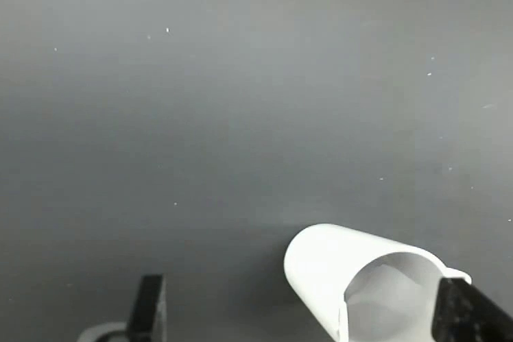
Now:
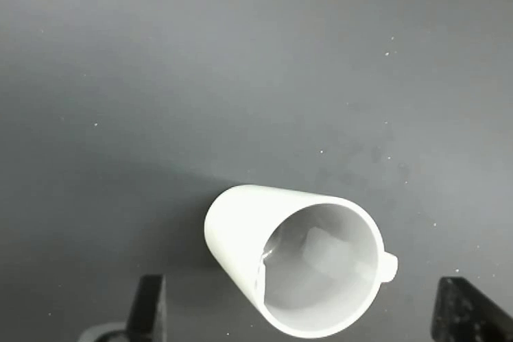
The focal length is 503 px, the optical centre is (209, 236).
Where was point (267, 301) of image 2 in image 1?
[350, 338]
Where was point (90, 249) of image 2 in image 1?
[187, 305]
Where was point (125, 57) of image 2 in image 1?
[190, 139]
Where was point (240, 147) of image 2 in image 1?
[304, 194]
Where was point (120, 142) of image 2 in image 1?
[198, 212]
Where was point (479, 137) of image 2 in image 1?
out of view
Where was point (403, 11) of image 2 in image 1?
[442, 35]
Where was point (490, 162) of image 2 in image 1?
out of view
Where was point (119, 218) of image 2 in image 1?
[207, 275]
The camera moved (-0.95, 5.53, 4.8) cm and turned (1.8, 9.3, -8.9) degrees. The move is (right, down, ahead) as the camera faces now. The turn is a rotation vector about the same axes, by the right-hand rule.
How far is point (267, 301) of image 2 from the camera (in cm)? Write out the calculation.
Same point in image 1: (350, 338)
Lens distortion: small
With the camera's turn undone = (350, 338) rotated by (-1.8, -9.3, 8.9) degrees = (248, 365)
Parallax in y = 365 - 301 = 64 px
Pixels from centre = 365 - 236 = 129 px
Depth = (focal length * move down - pixels from centre * move ahead) / parallax = (503 * 5.53 - 129 * 4.8) / 64 = (2781.59 - 619.2) / 64 = 2162.39 / 64 = 33.8 cm
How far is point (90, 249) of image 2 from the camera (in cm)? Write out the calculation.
Same point in image 1: (187, 305)
Lens distortion: small
With the camera's turn undone = (187, 305) rotated by (-1.8, -9.3, 8.9) degrees = (92, 312)
Parallax in y = 312 - 249 = 63 px
Pixels from centre = 312 - 236 = 76 px
Depth = (focal length * move down - pixels from centre * move ahead) / parallax = (503 * 5.53 - 76 * 4.8) / 63 = (2781.59 - 364.8) / 63 = 2416.79 / 63 = 38.4 cm
